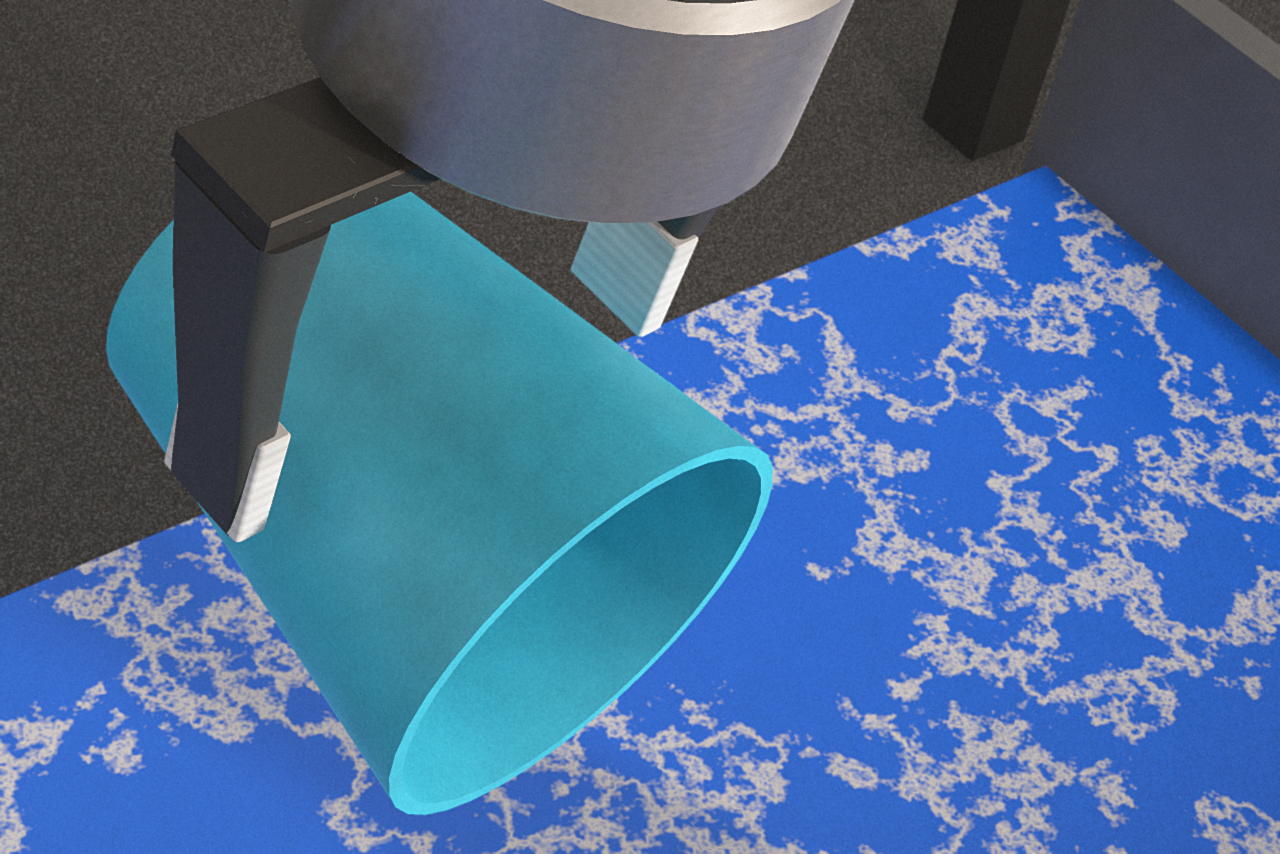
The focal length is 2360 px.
Pick the farther one: pixel 143,377 or pixel 1229,566.
pixel 1229,566
Estimate the distance from the camera to the cup at pixel 465,500. Answer in cm.
39.2 cm
In this image, is pixel 518,220 over 130 cm away from the camera?
yes
Can you estimate how far pixel 461,190 is from the cup at pixel 465,500, in cm?
166.2 cm
Pixel 1248,357 — depth, in cm?
106.5 cm
Depth of pixel 740,177 from the viewer, in cm?
35.5 cm
Between pixel 260,111 and pixel 518,220, how far is it, in cm?
167.9 cm
Is pixel 260,111 nearer to the camera than pixel 461,190, or the other way round?
pixel 260,111
